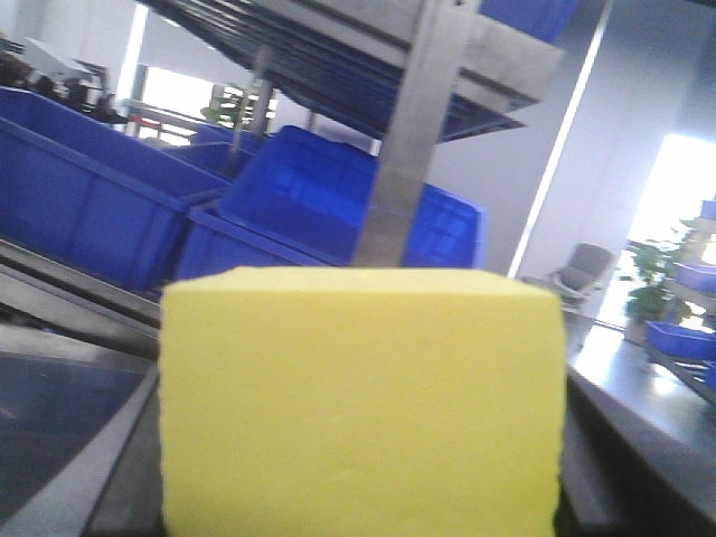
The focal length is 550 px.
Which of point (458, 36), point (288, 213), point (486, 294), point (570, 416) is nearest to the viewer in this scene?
point (486, 294)

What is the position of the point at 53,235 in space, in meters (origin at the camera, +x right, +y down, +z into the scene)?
(-0.457, -0.023, 0.839)

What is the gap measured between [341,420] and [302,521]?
1.6 cm

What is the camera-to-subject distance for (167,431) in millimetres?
78

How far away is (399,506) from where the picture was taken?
0.079 meters

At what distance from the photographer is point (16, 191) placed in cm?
87.8

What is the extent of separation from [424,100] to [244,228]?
0.341 meters

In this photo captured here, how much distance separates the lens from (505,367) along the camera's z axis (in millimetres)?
76

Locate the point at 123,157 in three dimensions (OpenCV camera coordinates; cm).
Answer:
(-47.8, -19.1, 113.9)

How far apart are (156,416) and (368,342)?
4.5cm

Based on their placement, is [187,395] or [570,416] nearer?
[187,395]

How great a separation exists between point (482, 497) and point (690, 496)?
0.026m

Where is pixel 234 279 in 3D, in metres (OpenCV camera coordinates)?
(-0.018, 0.004, 0.079)

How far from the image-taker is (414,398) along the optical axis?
77 millimetres

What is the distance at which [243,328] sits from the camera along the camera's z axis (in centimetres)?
7.6

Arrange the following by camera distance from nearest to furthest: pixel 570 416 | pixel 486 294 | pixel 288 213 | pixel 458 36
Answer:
pixel 486 294 → pixel 570 416 → pixel 458 36 → pixel 288 213

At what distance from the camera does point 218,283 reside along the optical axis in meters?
0.077

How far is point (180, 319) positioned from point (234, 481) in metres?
0.024

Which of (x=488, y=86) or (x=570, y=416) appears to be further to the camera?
(x=488, y=86)

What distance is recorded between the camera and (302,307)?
75 millimetres

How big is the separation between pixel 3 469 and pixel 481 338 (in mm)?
591

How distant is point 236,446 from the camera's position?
0.077m

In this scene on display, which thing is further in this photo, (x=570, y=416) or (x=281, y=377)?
(x=570, y=416)
